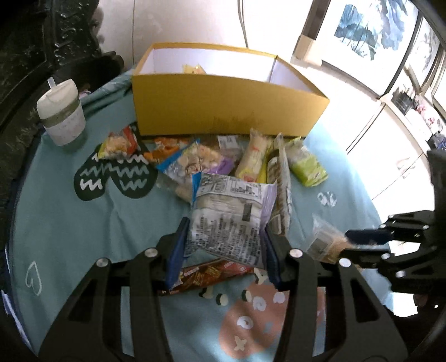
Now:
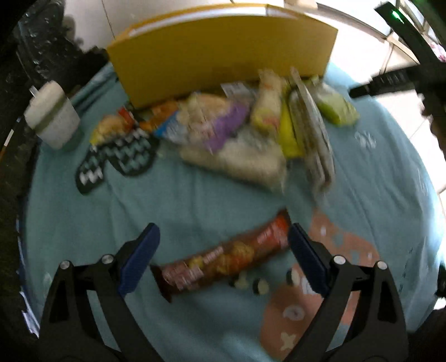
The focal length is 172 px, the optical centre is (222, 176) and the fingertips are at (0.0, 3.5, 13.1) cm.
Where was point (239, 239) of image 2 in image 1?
[211, 263]
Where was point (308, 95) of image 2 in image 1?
[285, 160]
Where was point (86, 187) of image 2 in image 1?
[84, 192]
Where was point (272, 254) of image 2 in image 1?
[233, 277]
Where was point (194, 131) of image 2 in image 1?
[190, 175]
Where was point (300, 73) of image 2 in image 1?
[285, 135]
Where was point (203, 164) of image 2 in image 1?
[191, 202]
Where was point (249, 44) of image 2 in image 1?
[250, 106]
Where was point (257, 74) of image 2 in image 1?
[248, 132]
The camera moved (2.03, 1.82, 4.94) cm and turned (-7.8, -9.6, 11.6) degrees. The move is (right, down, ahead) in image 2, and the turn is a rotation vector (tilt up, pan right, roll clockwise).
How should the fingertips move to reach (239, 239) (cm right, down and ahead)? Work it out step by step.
Match in image 1: (211, 263)
Lens distortion: small
With the camera's turn undone = (211, 263) rotated by (7.8, 9.6, -11.6) degrees = (254, 234)
Disparity in x = 254 - 239 = 15 px
Pixels from centre = 254 - 222 = 32 px
Depth = (focal length * move right - pixels from centre * move ahead) / disparity = (172 * 2.03 - 32 * 4.94) / 15 = (349.16 - 158.08) / 15 = 191.08 / 15 = 12.7 cm
Right of the camera ≈ 1.3 cm
Down from the camera ≈ 4.9 cm
Offset = (right, down, depth) - fingertips = (1.3, 4.9, 12.7) - (0.0, 3.5, 13.1) = (1.3, 1.4, -0.4) cm
Would the fingertips close on that exact spot? maybe
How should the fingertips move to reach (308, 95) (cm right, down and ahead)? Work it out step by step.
Match in image 1: (285, 160)
Lens distortion: too large to triangulate
Depth by eye ≈ 15.3 cm
Right of the camera ≈ 9.3 cm
Down from the camera ≈ -8.8 cm
Offset = (right, down, depth) - fingertips = (9.3, -8.8, 15.3) - (0.0, 3.5, 13.1) = (9.3, -12.3, 2.2) cm
Would the fingertips close on that exact spot? no
